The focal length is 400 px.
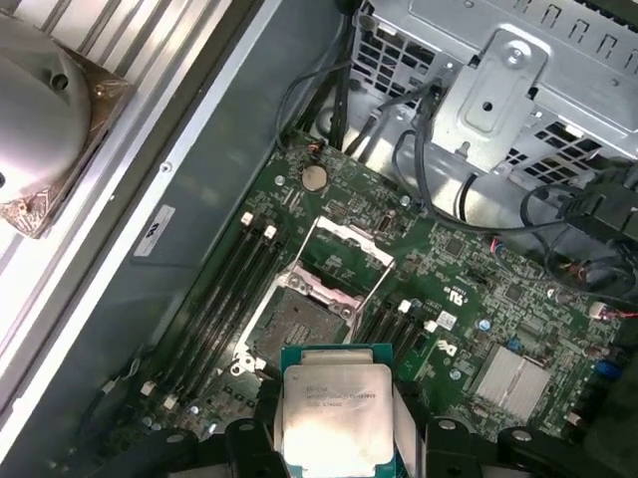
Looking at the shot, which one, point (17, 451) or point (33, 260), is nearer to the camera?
point (17, 451)

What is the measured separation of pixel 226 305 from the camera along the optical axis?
1.010ft

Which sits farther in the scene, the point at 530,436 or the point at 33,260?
the point at 33,260

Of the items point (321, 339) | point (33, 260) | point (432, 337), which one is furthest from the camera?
point (33, 260)

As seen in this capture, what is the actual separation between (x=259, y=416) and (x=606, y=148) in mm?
255

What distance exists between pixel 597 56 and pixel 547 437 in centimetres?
23.8

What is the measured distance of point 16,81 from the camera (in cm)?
27.3

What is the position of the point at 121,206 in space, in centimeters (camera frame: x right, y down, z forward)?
(-8.2, -1.5, 16.5)

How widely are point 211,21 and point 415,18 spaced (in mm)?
196

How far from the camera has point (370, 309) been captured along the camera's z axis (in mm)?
309

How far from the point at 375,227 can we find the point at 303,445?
192mm

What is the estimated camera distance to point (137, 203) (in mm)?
166

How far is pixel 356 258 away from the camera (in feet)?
1.024

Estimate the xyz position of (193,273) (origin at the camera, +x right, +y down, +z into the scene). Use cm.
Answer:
(-9.4, 2.3, 30.4)

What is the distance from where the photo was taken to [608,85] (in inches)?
9.25

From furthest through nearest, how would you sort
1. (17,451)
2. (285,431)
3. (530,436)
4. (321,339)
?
(321,339) > (17,451) > (285,431) > (530,436)

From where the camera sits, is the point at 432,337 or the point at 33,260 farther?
the point at 33,260

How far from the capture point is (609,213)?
0.237 m

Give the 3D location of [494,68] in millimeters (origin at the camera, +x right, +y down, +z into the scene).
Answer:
(108, -106, 236)

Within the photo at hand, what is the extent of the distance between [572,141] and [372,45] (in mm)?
147

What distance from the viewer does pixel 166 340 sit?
1.016 ft

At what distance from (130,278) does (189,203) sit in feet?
0.172

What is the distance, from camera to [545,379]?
0.965 feet
